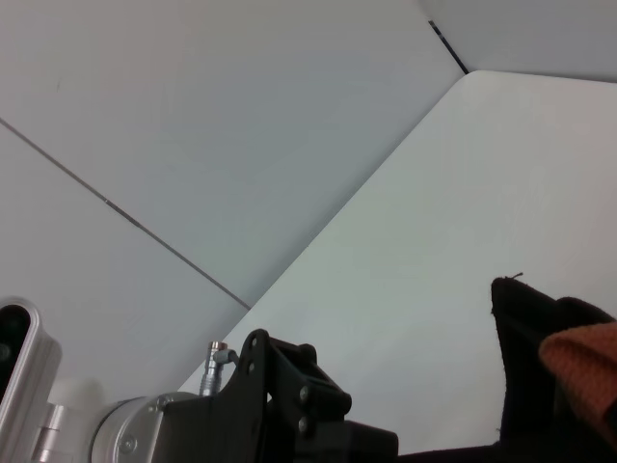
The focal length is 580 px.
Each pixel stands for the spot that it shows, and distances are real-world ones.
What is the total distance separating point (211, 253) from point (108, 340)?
15.6 cm

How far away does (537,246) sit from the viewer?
475 mm

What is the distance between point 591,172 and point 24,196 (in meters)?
0.541

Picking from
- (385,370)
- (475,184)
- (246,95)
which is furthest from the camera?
(246,95)

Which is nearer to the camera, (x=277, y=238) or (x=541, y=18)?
(x=541, y=18)

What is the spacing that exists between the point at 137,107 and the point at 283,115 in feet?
0.543

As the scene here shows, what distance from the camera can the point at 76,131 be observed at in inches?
23.87

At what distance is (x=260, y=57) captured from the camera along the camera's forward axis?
65.7cm

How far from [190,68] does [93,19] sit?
10.3 cm

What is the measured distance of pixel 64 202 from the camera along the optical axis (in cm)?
62.3

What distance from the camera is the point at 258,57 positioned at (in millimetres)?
656

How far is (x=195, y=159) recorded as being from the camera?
2.179ft

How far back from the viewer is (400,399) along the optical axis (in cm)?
48.0

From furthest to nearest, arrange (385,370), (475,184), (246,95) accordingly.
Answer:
(246,95) → (475,184) → (385,370)

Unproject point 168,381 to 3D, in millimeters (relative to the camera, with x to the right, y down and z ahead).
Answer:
(-184, 186, 736)

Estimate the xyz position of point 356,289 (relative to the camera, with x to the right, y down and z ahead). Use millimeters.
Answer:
(43, 60, 609)

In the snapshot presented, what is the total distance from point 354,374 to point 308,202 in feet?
0.870

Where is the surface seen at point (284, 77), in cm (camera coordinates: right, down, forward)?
(-3.5, -17.9, 67.5)

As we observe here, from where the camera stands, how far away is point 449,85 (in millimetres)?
759

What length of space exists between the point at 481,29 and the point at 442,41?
8.8 centimetres

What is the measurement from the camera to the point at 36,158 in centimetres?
59.9

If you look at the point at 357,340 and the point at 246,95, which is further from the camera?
the point at 246,95

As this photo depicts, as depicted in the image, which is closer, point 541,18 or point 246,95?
point 541,18
